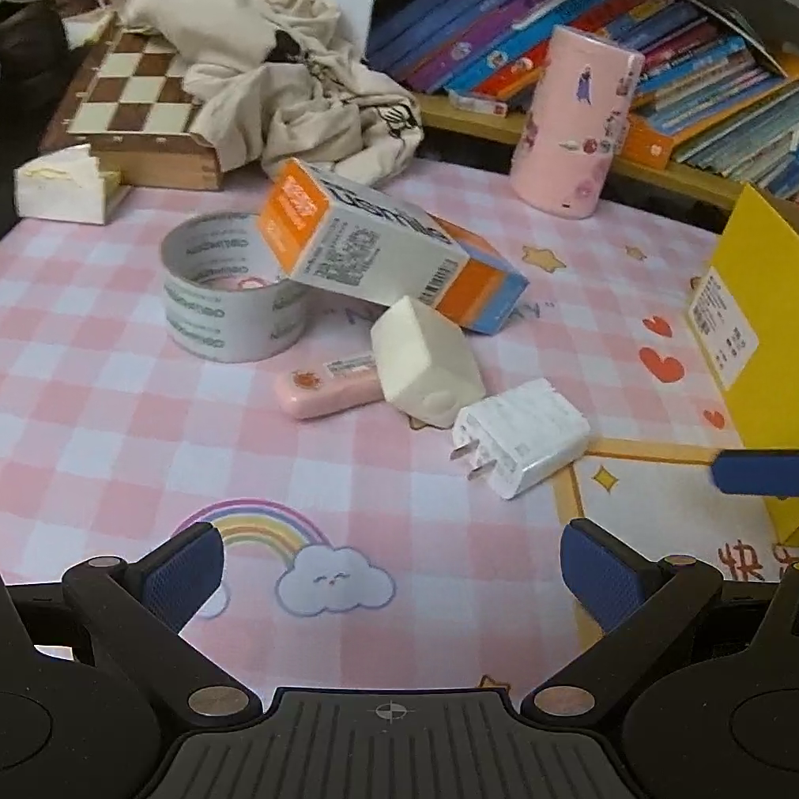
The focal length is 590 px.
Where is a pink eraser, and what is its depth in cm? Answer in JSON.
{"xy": [327, 386], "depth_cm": 26.3}
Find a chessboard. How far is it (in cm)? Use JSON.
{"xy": [132, 101], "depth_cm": 38.1}
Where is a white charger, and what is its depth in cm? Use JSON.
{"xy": [521, 438], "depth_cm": 25.2}
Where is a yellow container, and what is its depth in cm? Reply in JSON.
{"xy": [796, 346], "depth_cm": 27.6}
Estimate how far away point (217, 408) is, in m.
0.267
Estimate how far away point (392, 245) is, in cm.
26.3
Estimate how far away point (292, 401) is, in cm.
25.7
